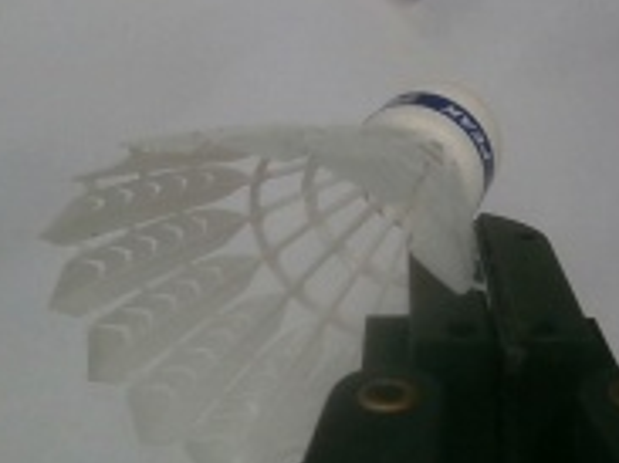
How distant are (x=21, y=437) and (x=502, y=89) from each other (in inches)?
9.49

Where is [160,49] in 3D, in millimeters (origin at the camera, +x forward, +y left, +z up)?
(303, 58, 73)

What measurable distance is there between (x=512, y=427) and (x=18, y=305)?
21.6cm

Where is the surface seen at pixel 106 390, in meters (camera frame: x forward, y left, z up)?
(0.254, 0.066, -0.053)

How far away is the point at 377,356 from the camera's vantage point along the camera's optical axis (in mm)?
89

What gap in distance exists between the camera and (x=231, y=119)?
0.30 metres

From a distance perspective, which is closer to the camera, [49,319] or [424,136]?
[424,136]

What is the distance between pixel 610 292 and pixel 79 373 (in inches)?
8.53

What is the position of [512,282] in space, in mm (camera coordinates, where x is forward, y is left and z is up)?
(93, -26, -7)

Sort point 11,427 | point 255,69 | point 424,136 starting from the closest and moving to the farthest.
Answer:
point 424,136, point 11,427, point 255,69

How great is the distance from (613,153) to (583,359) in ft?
0.95

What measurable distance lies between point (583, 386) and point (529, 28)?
31.5 cm

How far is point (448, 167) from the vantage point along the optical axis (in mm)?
125

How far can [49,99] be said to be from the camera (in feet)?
0.94

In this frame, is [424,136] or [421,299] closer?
[421,299]

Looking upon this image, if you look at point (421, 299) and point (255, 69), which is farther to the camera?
point (255, 69)

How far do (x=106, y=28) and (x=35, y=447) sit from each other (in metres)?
0.16

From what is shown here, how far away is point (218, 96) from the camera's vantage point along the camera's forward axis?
0.30 meters

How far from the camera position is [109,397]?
10.00 inches

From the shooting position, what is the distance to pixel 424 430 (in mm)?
67

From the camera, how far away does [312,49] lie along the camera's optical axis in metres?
0.32

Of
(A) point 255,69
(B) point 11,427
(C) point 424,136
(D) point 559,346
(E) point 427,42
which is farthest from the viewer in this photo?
(E) point 427,42

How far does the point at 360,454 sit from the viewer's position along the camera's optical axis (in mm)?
65
